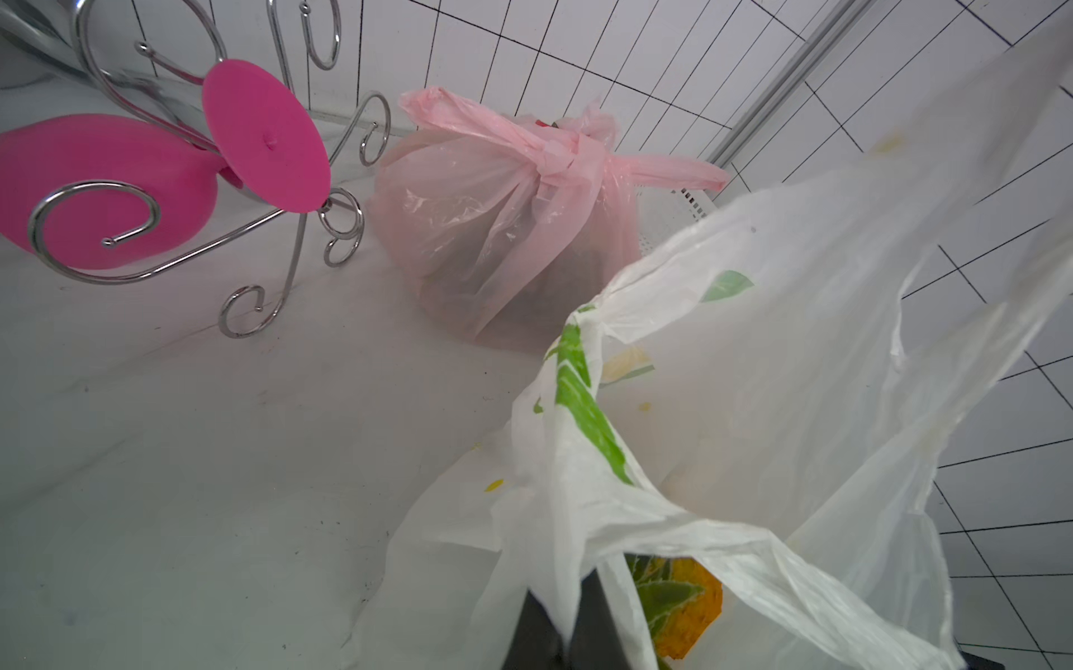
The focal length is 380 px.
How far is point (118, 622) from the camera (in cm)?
21.2
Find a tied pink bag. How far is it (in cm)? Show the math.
Pixel: (504, 207)
Edges: (463, 337), (574, 119)
Span in pixels = √((574 − 463)² + (337 − 119)²) = 245 px
True span ≈ 21.9 cm
Distance from the camera = focal length × true span ÷ span in pixels = 380 × 21.9 ÷ 245 = 34.0 cm
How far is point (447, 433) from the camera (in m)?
0.346
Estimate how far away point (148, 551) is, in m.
0.229
